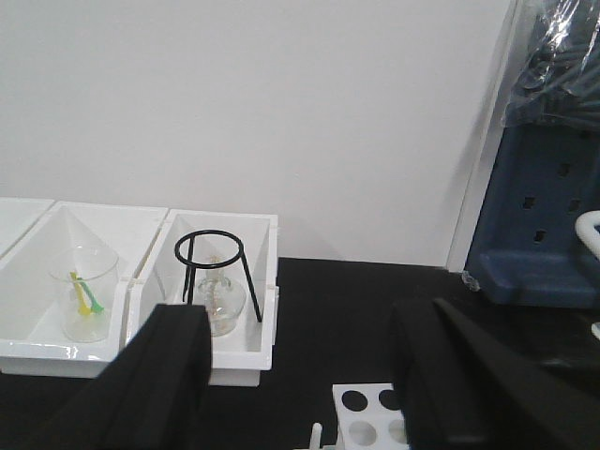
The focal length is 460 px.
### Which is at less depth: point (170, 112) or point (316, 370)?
point (316, 370)

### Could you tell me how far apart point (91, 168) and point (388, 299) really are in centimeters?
49.1 cm

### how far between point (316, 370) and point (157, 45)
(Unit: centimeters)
47.1 cm

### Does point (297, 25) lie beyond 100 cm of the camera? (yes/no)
no

